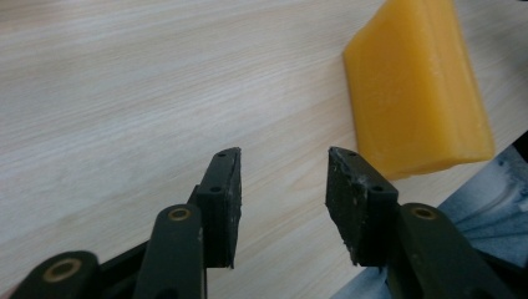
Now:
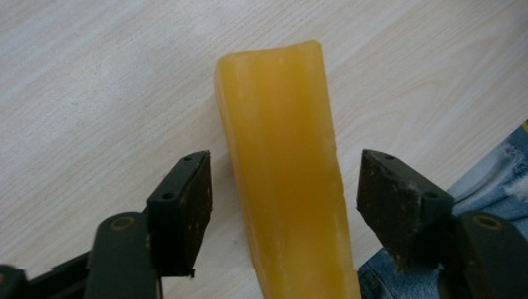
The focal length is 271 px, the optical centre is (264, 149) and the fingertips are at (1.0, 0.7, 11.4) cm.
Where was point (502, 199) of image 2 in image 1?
[514, 216]
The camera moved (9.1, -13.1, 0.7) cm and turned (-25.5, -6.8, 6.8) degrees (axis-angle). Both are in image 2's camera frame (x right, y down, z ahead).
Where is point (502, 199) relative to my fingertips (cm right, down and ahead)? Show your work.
In image 1: (514, 216)
Lens distortion: small
Corrected for the turn = (514, 216) rotated by (25.5, 6.8, -6.8) degrees = (585, 57)
Parallax in y = 57 − 199 = -142 px
Pixels from centre = 57 − 149 = -92 px
Depth = (focal length × move down − pixels from centre × move ahead) ÷ parallax = (271 × (-13.1) − (-92) × 0.7) ÷ (-142) = (-3550.1 − (-64.4)) ÷ (-142) = -3485.7 ÷ (-142) = 24.5 cm
Right of the camera ≈ 21.8 cm
Down from the camera ≈ 4.6 cm
From the fingertips = (right, down, depth) − fingertips = (21.8, 4.6, 24.5) − (1.0, 0.7, 11.4) = (20.8, 3.9, 13.1) cm
Between the fingers? no
